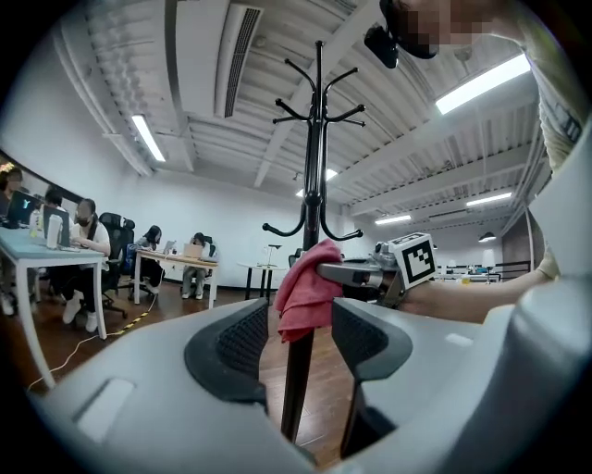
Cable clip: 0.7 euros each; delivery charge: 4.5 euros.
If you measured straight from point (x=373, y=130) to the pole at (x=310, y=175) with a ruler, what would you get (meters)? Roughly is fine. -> 2.3
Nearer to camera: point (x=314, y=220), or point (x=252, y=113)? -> point (x=314, y=220)
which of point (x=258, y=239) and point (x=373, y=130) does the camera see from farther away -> point (x=258, y=239)
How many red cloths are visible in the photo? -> One.
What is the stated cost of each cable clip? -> 0.7 euros.
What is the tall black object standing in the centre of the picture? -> A coat rack.
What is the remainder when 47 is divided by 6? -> Five.
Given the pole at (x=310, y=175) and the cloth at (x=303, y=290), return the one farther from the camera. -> pole
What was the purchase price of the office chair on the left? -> The photo cannot show that.
